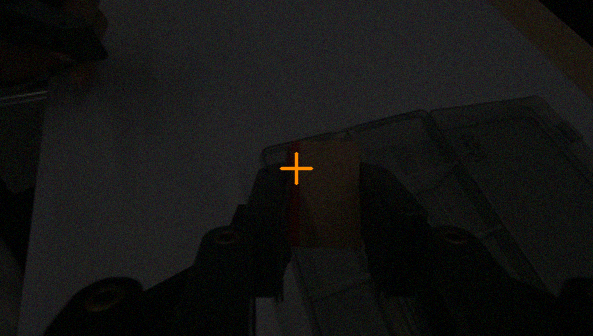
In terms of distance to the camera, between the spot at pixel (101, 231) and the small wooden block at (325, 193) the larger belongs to the spot at pixel (101, 231).
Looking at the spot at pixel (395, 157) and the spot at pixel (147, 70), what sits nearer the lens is the spot at pixel (395, 157).
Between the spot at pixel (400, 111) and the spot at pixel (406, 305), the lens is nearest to the spot at pixel (406, 305).
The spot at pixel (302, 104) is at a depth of 0.280 metres.
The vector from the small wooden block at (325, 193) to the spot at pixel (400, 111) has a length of 0.221 metres.
